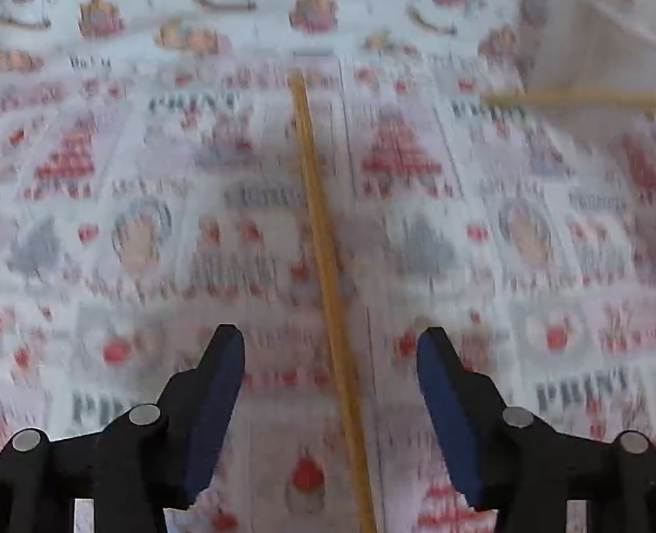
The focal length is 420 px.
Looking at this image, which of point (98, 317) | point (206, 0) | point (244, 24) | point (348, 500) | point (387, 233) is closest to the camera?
point (348, 500)

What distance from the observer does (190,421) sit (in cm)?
7.8

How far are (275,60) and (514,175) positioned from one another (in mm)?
157

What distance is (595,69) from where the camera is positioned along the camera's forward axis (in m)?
0.174

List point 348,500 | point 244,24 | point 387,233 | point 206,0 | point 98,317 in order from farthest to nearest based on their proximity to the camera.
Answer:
1. point 244,24
2. point 206,0
3. point 387,233
4. point 98,317
5. point 348,500

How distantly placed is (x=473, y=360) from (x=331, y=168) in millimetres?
107

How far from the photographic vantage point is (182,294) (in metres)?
0.156

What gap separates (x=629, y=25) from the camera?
13.8 centimetres

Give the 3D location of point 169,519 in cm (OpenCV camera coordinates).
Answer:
(-5.2, 8.6, 11.4)

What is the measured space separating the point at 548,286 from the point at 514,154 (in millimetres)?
81

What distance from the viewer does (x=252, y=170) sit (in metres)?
0.188

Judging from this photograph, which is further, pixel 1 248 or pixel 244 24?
pixel 244 24

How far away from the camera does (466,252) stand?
0.174 m

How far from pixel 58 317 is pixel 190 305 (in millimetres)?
59

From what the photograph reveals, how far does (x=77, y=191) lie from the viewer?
176mm

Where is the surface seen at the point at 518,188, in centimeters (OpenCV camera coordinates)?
(9.7, -3.8, 19.4)

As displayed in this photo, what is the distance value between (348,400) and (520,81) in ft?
0.776

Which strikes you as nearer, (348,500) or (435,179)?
(348,500)

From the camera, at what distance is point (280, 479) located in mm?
125

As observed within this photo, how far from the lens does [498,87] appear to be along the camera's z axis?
0.238 meters

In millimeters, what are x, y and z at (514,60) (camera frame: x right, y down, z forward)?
(135, -146, 252)

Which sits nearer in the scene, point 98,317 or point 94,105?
point 98,317

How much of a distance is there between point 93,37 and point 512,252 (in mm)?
266
